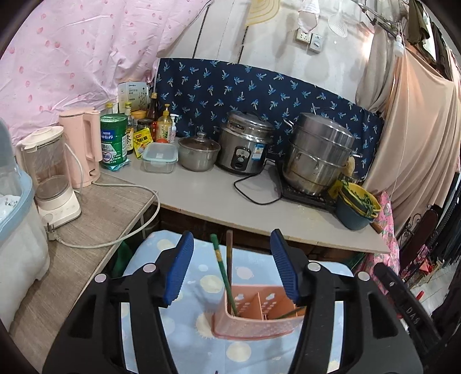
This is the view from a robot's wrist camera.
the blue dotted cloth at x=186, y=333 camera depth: 25.4 cm
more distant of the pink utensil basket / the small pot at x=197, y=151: the small pot
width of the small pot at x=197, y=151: 17.3 cm
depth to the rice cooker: 71.6 cm
